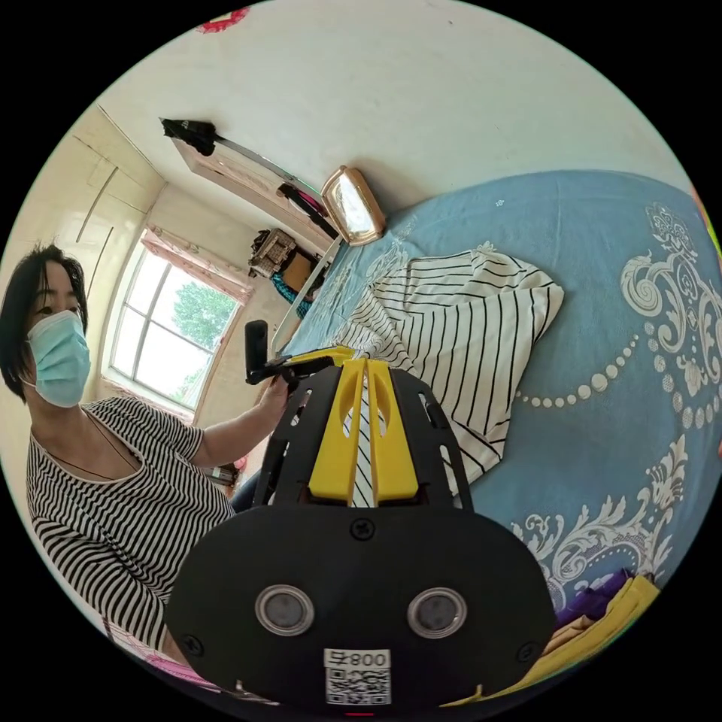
What's the depth of the spot at <450, 325> in this frame, in cm?
Answer:
40.9 centimeters
Let me know the depth of the spot at <290, 292>. In cm, please.
Answer:
303.6 centimeters
what is distance of the spot at <204, 230> to the camera
In cm, please.
Answer:
267.0 centimeters
Checking: how far is the spot at <263, 239> from my camera right now, in cm?
Answer:
244.7 centimeters
What's the distance from my viewpoint to the spot at <441, 202>, in cm?
Answer:
64.3 centimeters
Estimate the camera's range to the spot at <464, 323>. In cm, please.
Answer:
38.1 centimeters
How far from the spot at <290, 292> is the spot at <464, 323>, in cm?
Answer:
315.8 centimeters
Q: distance between the spot at <204, 230> and the spot at <450, 325>, in cm?
Answer:
446.1 centimeters
